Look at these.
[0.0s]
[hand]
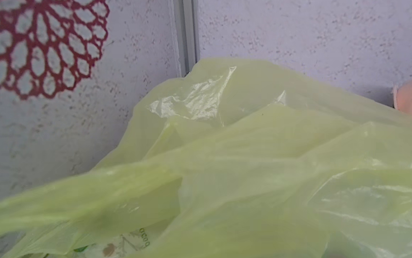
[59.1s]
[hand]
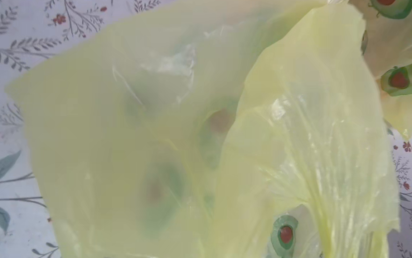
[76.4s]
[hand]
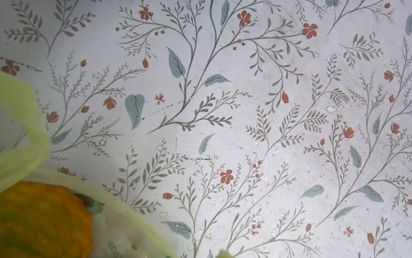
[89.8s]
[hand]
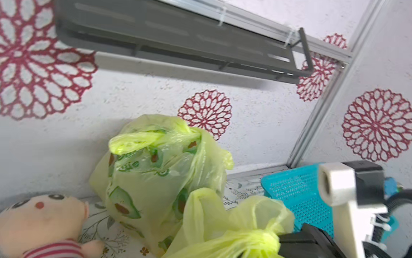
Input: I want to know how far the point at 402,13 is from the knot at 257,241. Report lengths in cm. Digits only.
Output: 76.6
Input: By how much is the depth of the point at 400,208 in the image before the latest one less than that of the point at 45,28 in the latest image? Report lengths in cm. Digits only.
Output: 13.5
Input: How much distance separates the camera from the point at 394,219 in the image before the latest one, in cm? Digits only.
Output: 23.4
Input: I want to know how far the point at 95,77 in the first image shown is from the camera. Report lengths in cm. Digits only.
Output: 33.5
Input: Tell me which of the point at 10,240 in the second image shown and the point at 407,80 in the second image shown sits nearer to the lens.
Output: point at 10,240 in the second image shown
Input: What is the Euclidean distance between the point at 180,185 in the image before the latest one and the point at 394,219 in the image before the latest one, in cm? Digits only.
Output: 23.4
